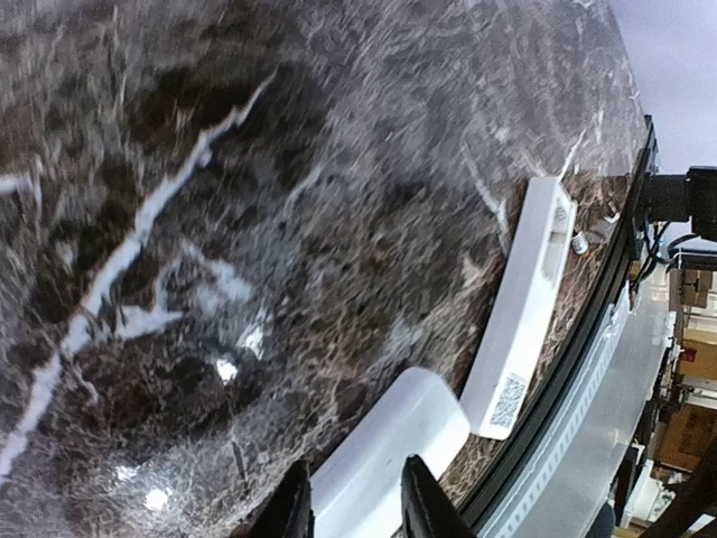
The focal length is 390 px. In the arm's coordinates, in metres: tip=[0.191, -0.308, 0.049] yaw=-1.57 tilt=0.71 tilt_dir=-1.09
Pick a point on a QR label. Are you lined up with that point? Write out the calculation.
QR label: pixel (504, 417)
Going straight down, the gripper lands at: (282, 414)
Error right in the image ≈ 0.111 m
Error up in the image ≈ -0.033 m
Image right, in the arm's axes = (cos(yaw), sin(yaw)) = (cos(-1.57), sin(-1.57)) = (0.001, -1.000)
Image up, in the arm's axes = (-sin(yaw), cos(yaw)) = (1.000, 0.001)
Move = error right × image right + error up × image up = 0.111 × (0.001, -1.000) + (-0.033) × (1.000, 0.001) = (-0.033, -0.111) m
Goal = tip + move = (0.191, -0.308) + (-0.033, -0.111) = (0.158, -0.419) m
Length of the move = √((-0.033)² + (-0.111)²) = 0.116 m
Lined up (within 0.02 m)? 0.116 ≥ 0.02, so no
